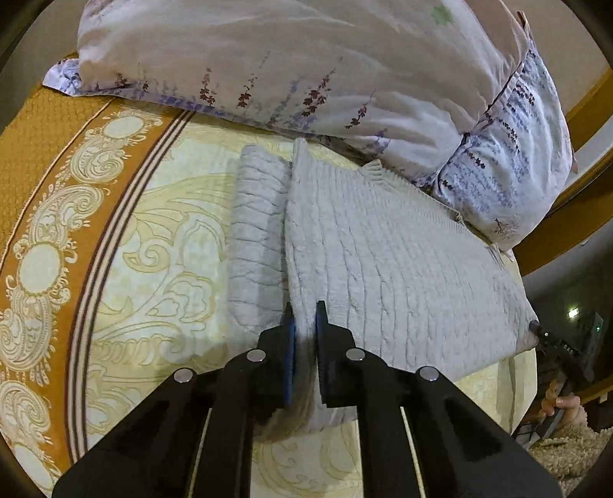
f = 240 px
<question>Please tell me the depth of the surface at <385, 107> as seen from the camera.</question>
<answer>21.2 centimeters</answer>
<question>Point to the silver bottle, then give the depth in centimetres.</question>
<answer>Not in this picture</answer>
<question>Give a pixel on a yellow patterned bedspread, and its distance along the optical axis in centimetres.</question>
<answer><152, 230>, 13.2 centimeters</answer>
